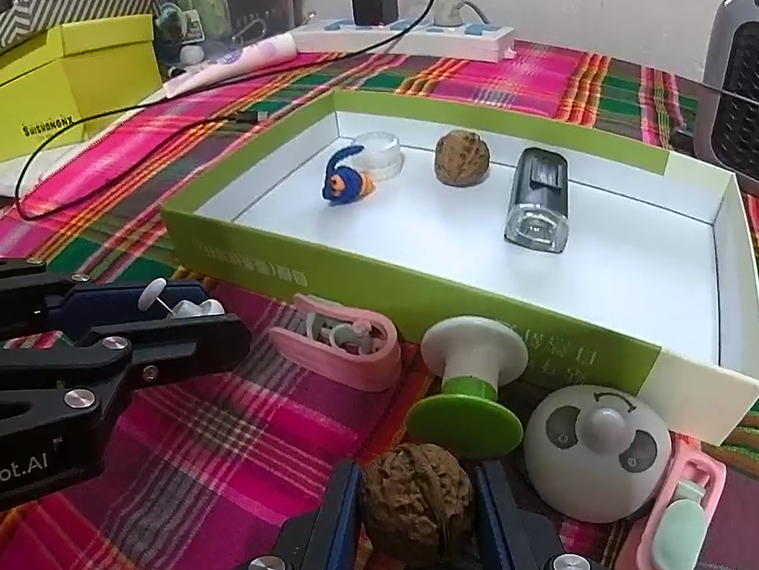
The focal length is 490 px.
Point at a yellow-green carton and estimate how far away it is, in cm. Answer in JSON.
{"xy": [54, 93], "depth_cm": 32.6}
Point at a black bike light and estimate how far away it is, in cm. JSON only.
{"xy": [538, 199], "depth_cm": 19.9}
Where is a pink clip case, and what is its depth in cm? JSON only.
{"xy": [337, 341], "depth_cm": 16.8}
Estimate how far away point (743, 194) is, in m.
0.246
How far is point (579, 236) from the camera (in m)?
0.214
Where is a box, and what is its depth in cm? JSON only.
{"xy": [259, 266], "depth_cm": 18.0}
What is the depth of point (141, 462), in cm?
14.9
